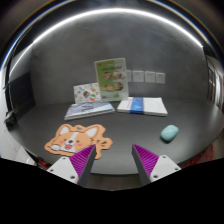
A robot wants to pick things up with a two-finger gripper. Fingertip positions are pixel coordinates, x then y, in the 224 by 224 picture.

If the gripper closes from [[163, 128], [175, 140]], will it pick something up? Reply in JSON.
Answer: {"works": true}

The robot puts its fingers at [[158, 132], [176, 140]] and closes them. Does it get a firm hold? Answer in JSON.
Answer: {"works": true}

